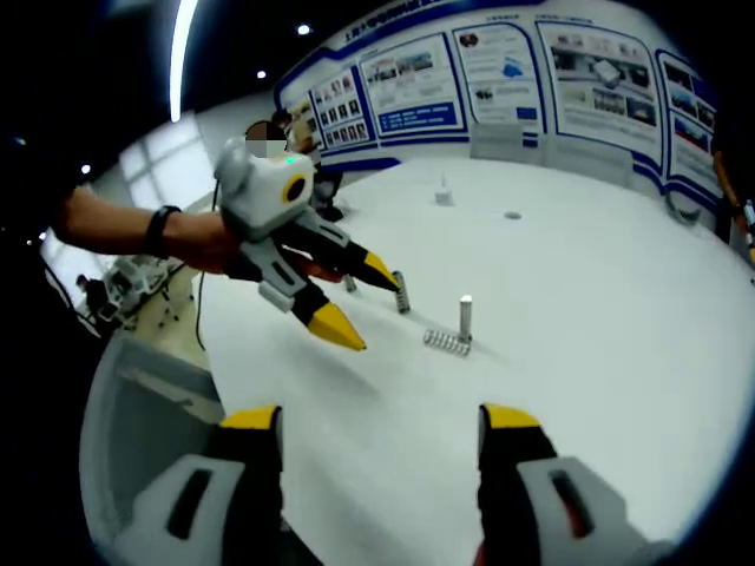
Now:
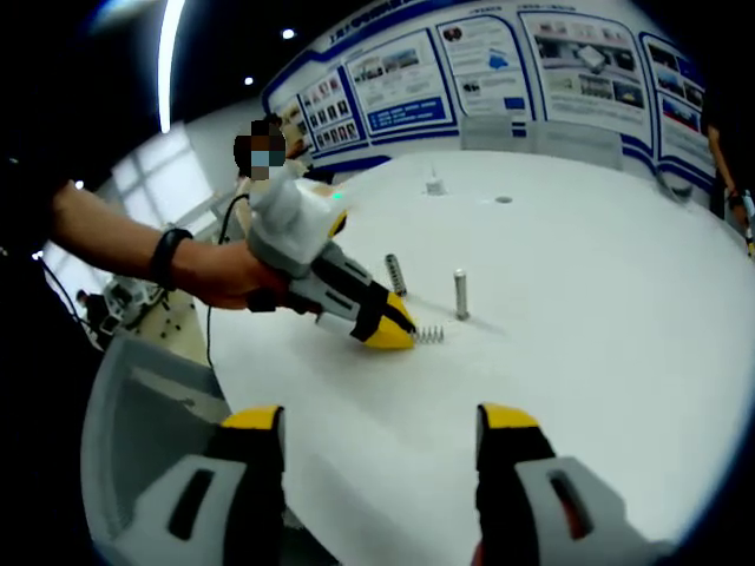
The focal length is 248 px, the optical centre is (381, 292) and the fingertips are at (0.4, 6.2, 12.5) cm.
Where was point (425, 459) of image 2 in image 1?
[423, 470]
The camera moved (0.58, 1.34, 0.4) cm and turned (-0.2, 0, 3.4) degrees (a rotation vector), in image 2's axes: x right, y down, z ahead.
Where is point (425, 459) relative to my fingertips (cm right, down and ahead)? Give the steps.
In image 1: (423, 470)
Lens distortion: too large to triangulate
Depth ≈ 15.5 cm
Right of the camera ≈ 3.3 cm
Down from the camera ≈ 12.7 cm
From the fingertips = (right, down, depth) − fingertips = (3.3, 12.7, 15.5) − (0.4, 6.2, 12.5) = (2.9, 6.5, 3.0) cm
Between the fingers? no
